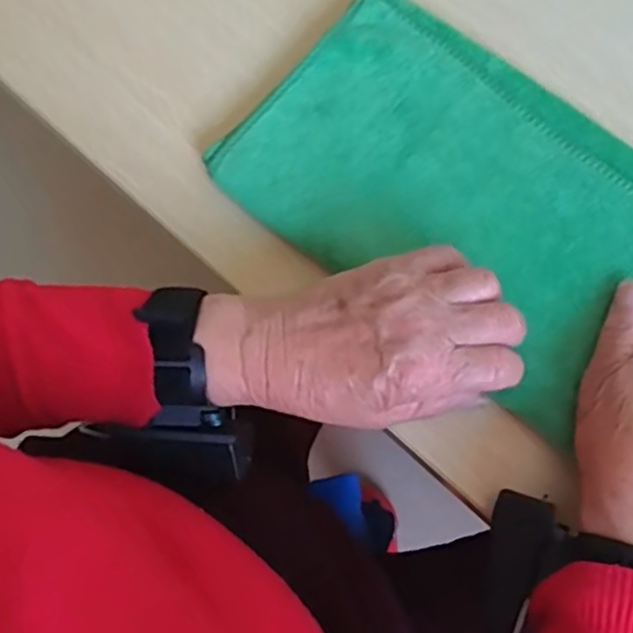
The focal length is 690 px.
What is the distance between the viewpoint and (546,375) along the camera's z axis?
348mm

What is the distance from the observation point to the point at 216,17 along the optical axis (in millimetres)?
447

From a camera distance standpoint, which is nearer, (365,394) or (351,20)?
(365,394)

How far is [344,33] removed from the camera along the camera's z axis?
0.42 metres

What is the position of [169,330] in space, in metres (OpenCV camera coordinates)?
(-0.066, 0.008, 0.321)

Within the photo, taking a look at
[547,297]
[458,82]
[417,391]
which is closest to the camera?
[417,391]

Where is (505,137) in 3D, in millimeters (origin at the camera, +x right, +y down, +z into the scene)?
(107, -99, 397)

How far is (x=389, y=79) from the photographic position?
16.23 inches

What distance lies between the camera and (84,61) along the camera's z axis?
45.2 centimetres

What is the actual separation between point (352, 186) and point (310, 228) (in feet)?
0.11

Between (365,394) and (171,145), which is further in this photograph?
(171,145)

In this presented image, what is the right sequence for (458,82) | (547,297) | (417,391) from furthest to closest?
(458,82), (547,297), (417,391)

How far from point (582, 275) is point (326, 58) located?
19.0 centimetres

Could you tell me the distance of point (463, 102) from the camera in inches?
15.94

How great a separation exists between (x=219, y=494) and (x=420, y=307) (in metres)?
0.15

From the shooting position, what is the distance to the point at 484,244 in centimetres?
37.6

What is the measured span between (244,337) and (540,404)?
153 mm

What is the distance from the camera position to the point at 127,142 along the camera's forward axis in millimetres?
430

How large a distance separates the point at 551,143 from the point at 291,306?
0.18m

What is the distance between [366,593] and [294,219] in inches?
9.05

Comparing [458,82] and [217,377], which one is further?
[458,82]

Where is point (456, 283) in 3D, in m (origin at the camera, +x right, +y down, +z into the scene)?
(0.065, -0.015, 0.321)

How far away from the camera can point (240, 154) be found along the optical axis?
1.316 ft
